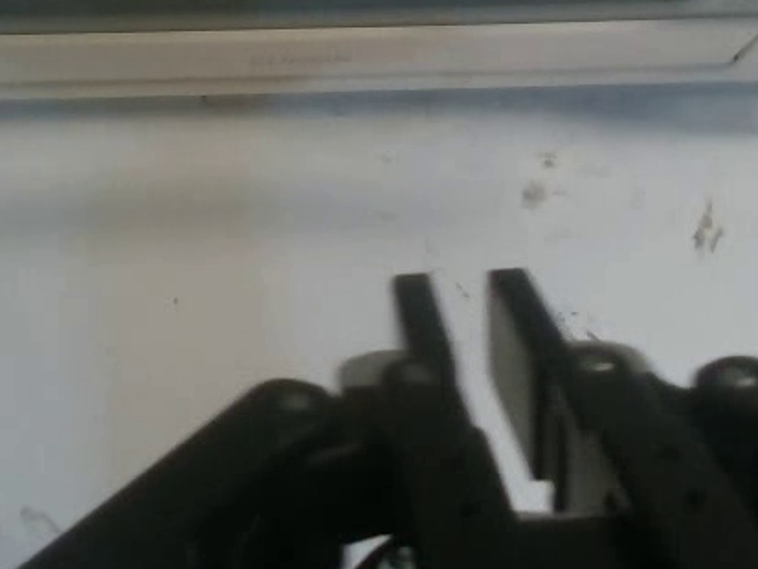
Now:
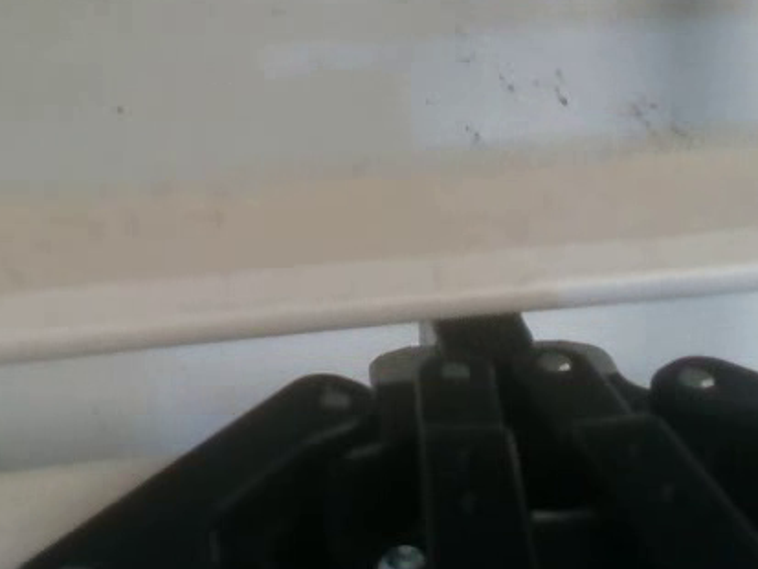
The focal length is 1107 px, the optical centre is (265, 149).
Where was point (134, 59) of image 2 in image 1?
[188, 263]
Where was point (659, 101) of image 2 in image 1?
[579, 310]
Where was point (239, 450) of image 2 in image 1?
on the gripper
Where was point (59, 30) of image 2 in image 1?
[136, 238]
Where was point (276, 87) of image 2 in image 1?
[289, 287]
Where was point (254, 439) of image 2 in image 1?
on the gripper
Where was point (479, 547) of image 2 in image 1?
on the gripper
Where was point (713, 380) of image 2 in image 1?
on the gripper
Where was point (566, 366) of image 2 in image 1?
on the gripper
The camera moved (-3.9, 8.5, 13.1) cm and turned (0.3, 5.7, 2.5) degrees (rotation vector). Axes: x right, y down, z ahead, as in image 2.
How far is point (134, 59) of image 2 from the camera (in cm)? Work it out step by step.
In image 1: (188, 263)
Lens distortion: small
Corrected for the turn = (188, 263) rotated by (-0.3, -5.7, -2.5) degrees = (81, 276)
Disparity in y = 276 - 59 = 217 px
Pixels from centre = 276 - 149 = 127 px
Depth = (focal length · move down - pixels from centre · move ahead) / disparity = (1107 · 8.5 - 127 · 13.1) / 217 = (9409.5 - 1663.7) / 217 = 7745.8 / 217 = 35.7 cm
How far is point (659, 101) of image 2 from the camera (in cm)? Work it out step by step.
In image 1: (579, 310)
Lens distortion: small
Corrected for the turn = (579, 310) rotated by (-0.3, -5.7, -2.5) degrees = (470, 301)
Disparity in y = 301 - 101 = 200 px
Pixels from centre = 301 - 149 = 152 px
Depth = (focal length · move down - pixels from centre · move ahead) / disparity = (1107 · 8.5 - 152 · 13.1) / 200 = (9409.5 - 1991.2) / 200 = 7418.3 / 200 = 37.1 cm
